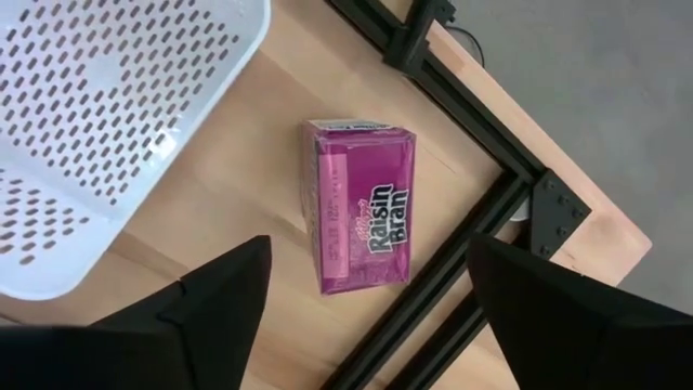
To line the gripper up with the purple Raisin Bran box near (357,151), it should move 5 millimetres to the left and 22 millimetres up.
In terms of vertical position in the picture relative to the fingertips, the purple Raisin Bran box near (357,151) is further up.
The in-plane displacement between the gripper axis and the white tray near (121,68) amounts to 156 millimetres to the left and 53 millimetres up.
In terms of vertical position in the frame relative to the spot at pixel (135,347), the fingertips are further up.
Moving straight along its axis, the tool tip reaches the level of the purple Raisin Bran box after 44 millimetres.
